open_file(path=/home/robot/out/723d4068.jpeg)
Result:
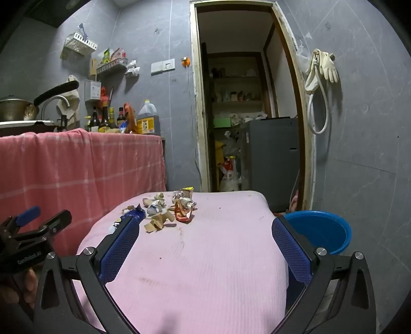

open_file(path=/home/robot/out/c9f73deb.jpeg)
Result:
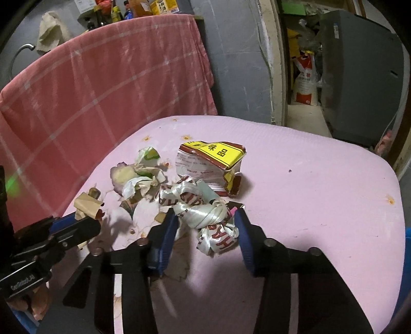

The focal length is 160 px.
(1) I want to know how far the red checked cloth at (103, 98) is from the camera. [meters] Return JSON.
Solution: {"result_m": 0.23}
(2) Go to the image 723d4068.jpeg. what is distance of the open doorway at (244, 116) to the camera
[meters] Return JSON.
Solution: {"result_m": 2.10}
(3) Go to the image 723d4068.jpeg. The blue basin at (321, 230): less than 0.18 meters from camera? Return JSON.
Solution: {"result": false}
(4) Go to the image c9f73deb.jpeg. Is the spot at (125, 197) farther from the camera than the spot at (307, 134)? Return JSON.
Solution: {"result": false}
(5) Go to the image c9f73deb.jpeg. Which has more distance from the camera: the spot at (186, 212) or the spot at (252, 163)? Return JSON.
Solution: {"result": "spot at (252, 163)"}
